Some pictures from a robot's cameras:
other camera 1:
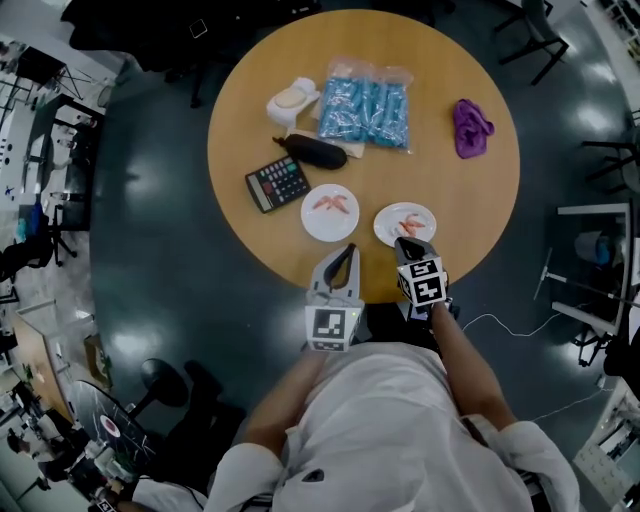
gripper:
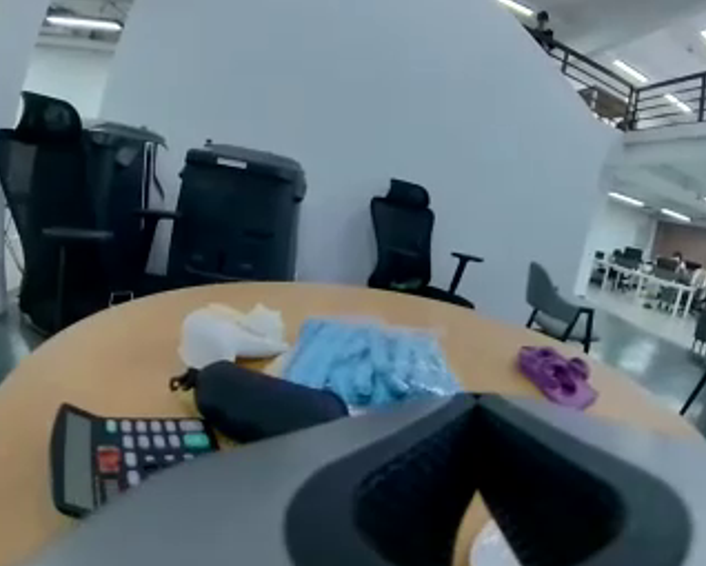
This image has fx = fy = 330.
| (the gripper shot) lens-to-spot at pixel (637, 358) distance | 2.42 m |
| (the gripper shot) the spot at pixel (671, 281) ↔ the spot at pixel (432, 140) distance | 4.92 m |
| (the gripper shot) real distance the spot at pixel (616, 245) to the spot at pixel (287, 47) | 5.46 m |
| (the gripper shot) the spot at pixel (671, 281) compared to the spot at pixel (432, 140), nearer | The spot at pixel (432, 140) |
